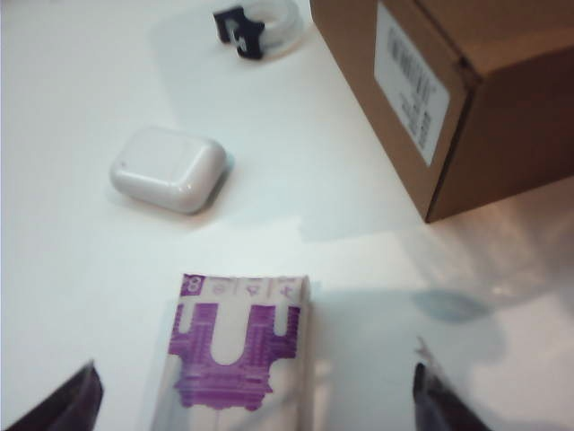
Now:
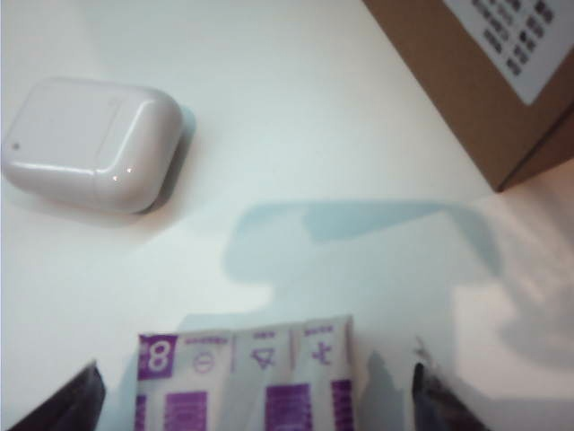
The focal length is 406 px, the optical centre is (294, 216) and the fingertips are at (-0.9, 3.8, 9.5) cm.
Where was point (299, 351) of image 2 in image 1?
[273, 289]
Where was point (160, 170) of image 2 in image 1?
[208, 188]
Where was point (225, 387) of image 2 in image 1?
[229, 302]
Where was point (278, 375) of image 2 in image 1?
[259, 300]
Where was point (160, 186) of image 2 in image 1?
[207, 198]
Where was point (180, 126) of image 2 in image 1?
[224, 164]
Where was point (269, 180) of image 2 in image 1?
[277, 201]
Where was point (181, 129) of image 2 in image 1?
[224, 166]
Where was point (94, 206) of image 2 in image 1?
[165, 205]
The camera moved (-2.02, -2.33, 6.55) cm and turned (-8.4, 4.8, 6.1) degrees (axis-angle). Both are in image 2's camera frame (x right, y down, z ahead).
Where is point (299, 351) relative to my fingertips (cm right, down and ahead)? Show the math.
Same point in image 1: (273, 289)
Lens distortion: small
Without the rotation = (273, 289) rotated by (8.4, -4.8, -6.1) degrees = (244, 233)
Parallax in y = 233 - 351 = -118 px
Pixels from centre = 233 - 216 = 17 px
Depth = (focal length × move down - pixels from centre × move ahead) / parallax = (406 × (-2.33) - 17 × 6.55) / (-118) = (-945.98 - 111.35) / (-118) = -1057.33 / (-118) = 9.0 cm
Right of the camera = (x - centre x) × depth / focal length = (299 - 294) × 9.0 / 406 = 0.1 cm
Down from the camera = (y - centre y) × depth / focal length = (351 - 216) × 9.0 / 406 = 3.0 cm
Offset = (right, down, depth) - fingertips = (0.1, 3.0, 9.0) - (-0.9, 3.8, 9.5) = (1.0, -0.8, -0.5) cm
Is that point where the fingertips would close? yes
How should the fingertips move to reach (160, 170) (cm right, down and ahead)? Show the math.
Same point in image 1: (208, 188)
Lens distortion: small
Without the rotation = (208, 188) rotated by (8.4, -4.8, -6.1) degrees = (164, 138)
Parallax in y = 138 - 170 = -32 px
Pixels from centre = 138 - 216 = -78 px
Depth = (focal length × move down - pixels from centre × move ahead) / parallax = (406 × (-2.33) - (-78) × 6.55) / (-32) = (-945.98 - (-510.9)) / (-32) = -435.08 / (-32) = 13.6 cm
Right of the camera = (x - centre x) × depth / focal length = (160 - 294) × 13.6 / 406 = -4.5 cm
Down from the camera = (y - centre y) × depth / focal length = (170 - 216) × 13.6 / 406 = -1.5 cm
Offset = (right, down, depth) - fingertips = (-4.5, -1.5, 13.6) - (-0.9, 3.8, 9.5) = (-3.6, -5.3, 4.1) cm
Is that point where the fingertips would close? no
